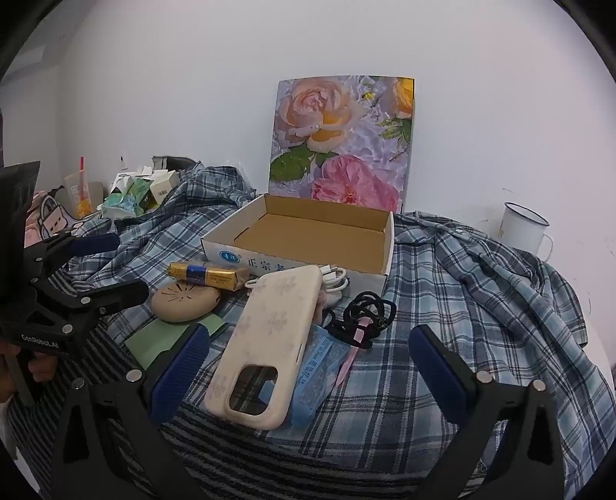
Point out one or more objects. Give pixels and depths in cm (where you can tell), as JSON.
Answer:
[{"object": "cream phone case", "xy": [266, 346], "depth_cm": 15.7}, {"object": "tan round disc", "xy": [184, 303], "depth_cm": 20.2}, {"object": "blue packet", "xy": [317, 378], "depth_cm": 14.4}, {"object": "white enamel mug", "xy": [523, 228]}, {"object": "empty cardboard box", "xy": [308, 234], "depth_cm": 37.6}, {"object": "green sheet", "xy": [161, 340], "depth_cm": 18.1}]

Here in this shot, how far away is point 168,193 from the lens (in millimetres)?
457

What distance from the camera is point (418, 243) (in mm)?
350

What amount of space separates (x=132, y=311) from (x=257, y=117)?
0.493 metres

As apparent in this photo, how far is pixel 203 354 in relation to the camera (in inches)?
3.67

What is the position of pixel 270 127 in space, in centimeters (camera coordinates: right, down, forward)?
(-8.7, -30.5, 49.4)

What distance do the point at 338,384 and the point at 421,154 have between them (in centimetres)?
44.3

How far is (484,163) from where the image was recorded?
35.7 cm

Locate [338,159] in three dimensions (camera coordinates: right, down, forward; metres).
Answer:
(0.060, -0.188, 0.429)

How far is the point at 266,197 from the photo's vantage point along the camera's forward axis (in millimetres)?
428

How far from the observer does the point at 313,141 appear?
1.439ft

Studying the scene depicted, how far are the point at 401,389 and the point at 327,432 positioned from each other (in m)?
0.068

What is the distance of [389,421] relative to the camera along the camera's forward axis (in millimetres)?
132

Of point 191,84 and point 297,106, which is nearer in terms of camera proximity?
point 297,106

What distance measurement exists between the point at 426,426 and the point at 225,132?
688mm

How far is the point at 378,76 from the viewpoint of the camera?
0.340 m

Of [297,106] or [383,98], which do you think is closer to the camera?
[383,98]

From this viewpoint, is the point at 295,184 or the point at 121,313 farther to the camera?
the point at 295,184
